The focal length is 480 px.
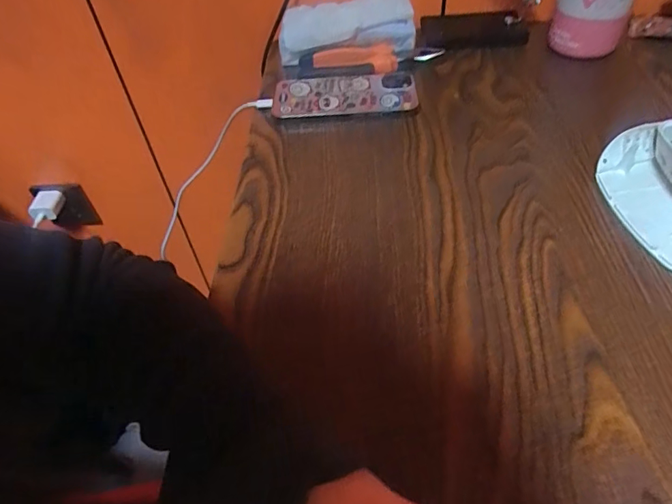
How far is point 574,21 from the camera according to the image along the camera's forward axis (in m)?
0.447

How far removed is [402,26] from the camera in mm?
462

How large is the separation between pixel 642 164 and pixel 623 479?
0.243 metres

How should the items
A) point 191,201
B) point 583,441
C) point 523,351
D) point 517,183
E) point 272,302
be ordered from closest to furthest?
point 583,441
point 523,351
point 272,302
point 517,183
point 191,201

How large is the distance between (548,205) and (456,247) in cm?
8.1

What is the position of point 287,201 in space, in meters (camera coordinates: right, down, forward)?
(-0.038, -0.039, 0.374)

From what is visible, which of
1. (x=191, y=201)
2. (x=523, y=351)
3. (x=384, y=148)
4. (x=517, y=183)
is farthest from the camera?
(x=191, y=201)

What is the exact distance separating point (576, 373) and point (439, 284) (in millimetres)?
95

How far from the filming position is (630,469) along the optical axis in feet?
0.772

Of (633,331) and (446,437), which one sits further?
(633,331)

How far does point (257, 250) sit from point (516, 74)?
0.312 metres

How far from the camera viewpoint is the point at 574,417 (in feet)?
0.833

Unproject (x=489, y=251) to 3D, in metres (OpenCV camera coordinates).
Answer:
(0.107, 0.000, 0.331)

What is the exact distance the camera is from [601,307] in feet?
0.968

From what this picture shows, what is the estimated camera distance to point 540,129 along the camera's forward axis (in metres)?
0.417

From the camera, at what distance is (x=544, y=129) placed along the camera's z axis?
0.417 m

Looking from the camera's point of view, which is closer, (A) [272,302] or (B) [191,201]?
(A) [272,302]

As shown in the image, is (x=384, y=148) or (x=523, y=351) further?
(x=384, y=148)

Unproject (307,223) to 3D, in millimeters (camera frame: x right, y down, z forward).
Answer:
(-21, -22, 356)

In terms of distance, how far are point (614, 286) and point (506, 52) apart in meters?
0.295

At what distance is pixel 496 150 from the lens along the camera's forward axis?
39.6cm

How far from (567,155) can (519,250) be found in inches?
4.76

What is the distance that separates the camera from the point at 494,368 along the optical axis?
0.903ft
